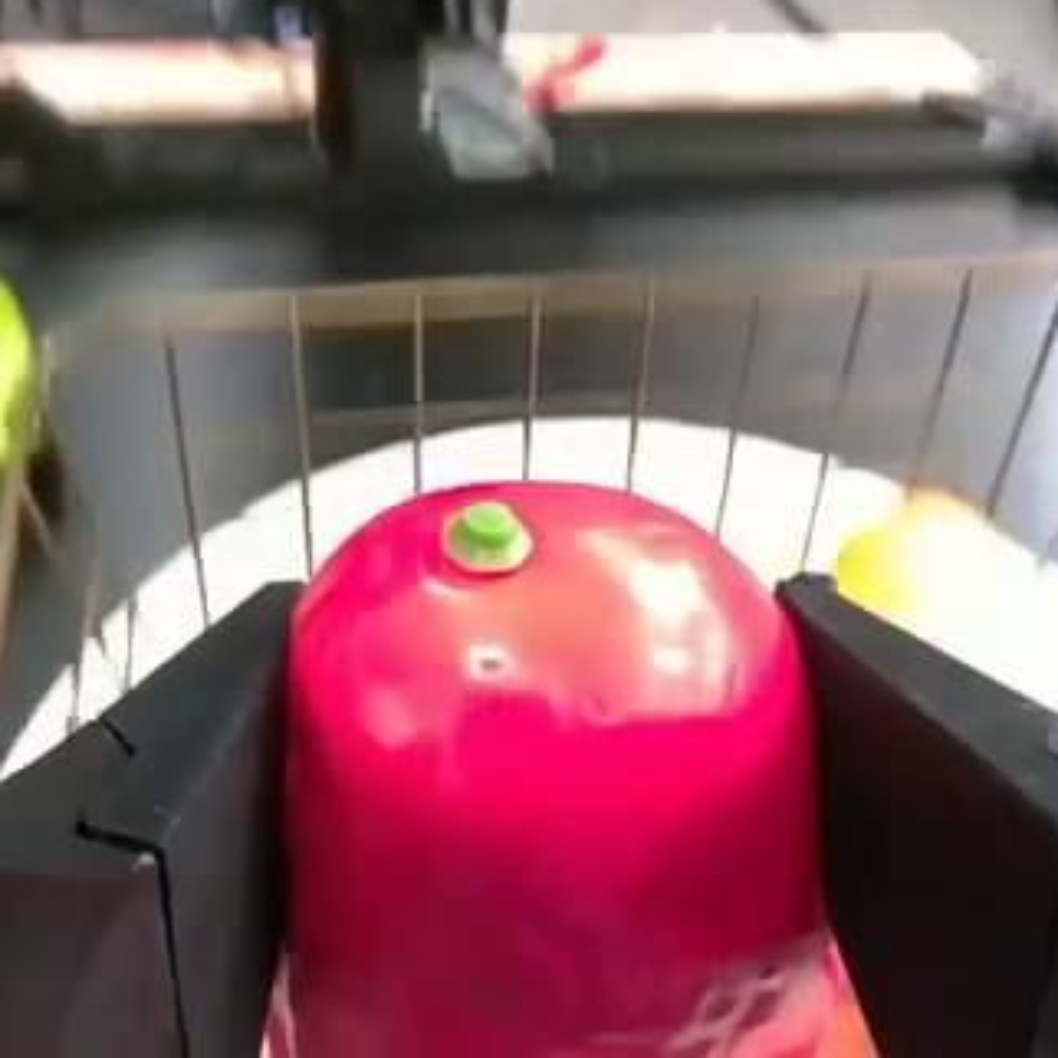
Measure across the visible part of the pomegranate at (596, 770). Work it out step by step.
True size: about 4.2 cm
Endpoints: (287, 770), (813, 770)
Size in pixels = 813 - 287 = 526 px
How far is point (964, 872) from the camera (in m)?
0.071
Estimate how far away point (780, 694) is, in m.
0.085
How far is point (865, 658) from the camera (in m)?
0.085
